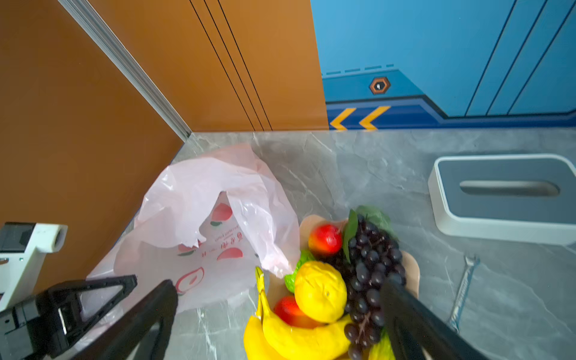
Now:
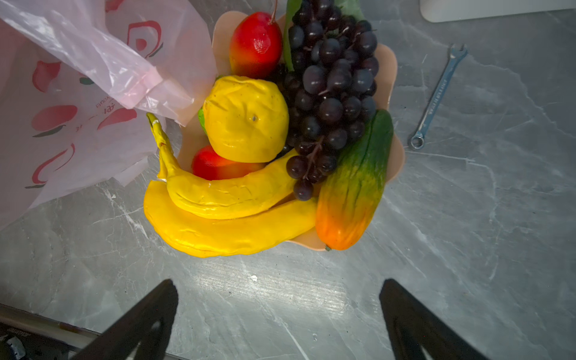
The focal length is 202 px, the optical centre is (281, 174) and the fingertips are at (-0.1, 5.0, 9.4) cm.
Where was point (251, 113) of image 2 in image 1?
[326, 290]
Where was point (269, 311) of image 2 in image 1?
out of view
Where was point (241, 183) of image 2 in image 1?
[312, 334]
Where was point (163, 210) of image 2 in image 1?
[258, 342]
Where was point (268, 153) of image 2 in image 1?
[333, 317]
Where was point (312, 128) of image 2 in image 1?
[362, 306]
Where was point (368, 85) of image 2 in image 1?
[398, 282]
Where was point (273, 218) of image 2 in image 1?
out of view
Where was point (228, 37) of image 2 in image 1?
[309, 228]
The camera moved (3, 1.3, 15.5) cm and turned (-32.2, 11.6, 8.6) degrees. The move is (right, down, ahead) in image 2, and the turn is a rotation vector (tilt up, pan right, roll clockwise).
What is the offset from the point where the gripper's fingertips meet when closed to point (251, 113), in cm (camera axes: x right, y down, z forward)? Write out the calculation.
Match in image 1: (326, 290)
Lens distortion: small, but non-square pixels can throw off triangulation
Estimated depth ~ 14.4 cm
Right of the camera ~ -2.1 cm
Down from the camera ~ -4.1 cm
Offset = (right, down, depth) - fingertips = (-2.1, -4.1, 14.4) - (-0.1, 5.0, 9.4) = (-2.0, -9.1, 5.0) cm
Would closing now pinch that exact spot? no
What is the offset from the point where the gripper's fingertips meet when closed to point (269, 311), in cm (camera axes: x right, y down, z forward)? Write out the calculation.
Match in image 1: out of view, so can't triangulate
Estimated depth ~ 26.7 cm
Right of the camera ~ -1.6 cm
Down from the camera ~ 17.0 cm
Offset = (right, down, depth) - fingertips = (-1.6, 17.0, 26.7) - (-0.1, 5.0, 9.4) = (-1.5, 12.0, 17.3) cm
Would closing now pinch that exact spot? no
